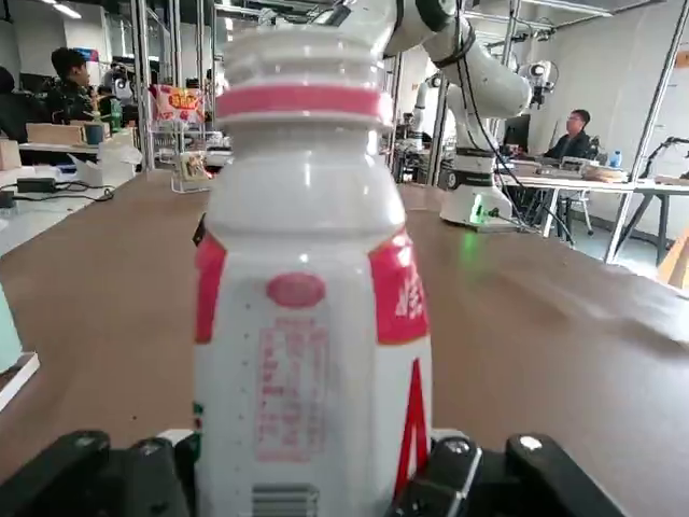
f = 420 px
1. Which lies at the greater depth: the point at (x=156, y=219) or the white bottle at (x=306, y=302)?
Probably the point at (x=156, y=219).
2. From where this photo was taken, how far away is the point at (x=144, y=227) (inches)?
34.8 inches, roughly.
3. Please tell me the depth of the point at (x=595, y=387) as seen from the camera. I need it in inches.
Looks like 18.0 inches.
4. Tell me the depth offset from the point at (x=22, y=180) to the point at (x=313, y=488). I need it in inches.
Approximately -41.5 inches.
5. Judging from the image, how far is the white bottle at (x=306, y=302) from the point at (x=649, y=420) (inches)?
The distance is about 18.7 inches.
